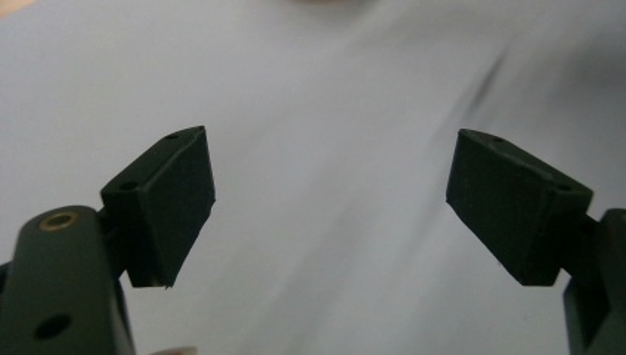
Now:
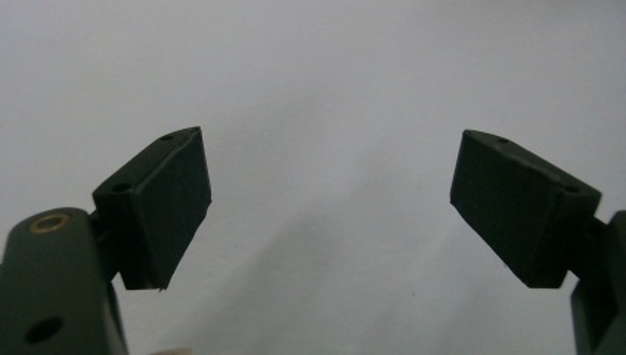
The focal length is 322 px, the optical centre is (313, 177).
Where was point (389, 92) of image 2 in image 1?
[292, 200]
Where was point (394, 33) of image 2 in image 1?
[298, 134]
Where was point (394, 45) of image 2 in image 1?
[298, 147]
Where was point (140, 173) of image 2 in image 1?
on the gripper
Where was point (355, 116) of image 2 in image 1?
[261, 230]
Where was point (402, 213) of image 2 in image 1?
[304, 329]
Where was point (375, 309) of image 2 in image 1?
out of view
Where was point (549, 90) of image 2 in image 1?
[435, 182]
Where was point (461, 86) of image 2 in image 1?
[358, 186]
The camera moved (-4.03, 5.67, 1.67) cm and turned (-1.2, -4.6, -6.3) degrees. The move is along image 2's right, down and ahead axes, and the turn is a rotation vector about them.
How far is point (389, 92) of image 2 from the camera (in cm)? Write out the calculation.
Match in image 1: (292, 200)
Lens distortion: small
Without the rotation = (292, 200) rotated by (1.2, 4.6, 6.3) degrees = (316, 192)
Shift in y = 192 - 92 = 100 px
Pixels from centre = 192 - 177 = 15 px
Depth = (focal length * move down - pixels from centre * move ahead) / shift = (322 * 5.67 - 15 * 1.67) / 100 = (1825.74 - 25.05) / 100 = 1800.69 / 100 = 18.0 cm
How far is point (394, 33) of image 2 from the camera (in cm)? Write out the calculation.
Match in image 1: (298, 134)
Lens distortion: small
Without the rotation = (298, 134) rotated by (1.2, 4.6, 6.3) degrees = (329, 127)
Shift in y = 127 - 33 = 94 px
Pixels from centre = 127 - 177 = -50 px
Depth = (focal length * move down - pixels from centre * move ahead) / shift = (322 * 5.67 - (-50) * 1.67) / 94 = (1825.74 - (-83.5)) / 94 = 1909.24 / 94 = 20.3 cm
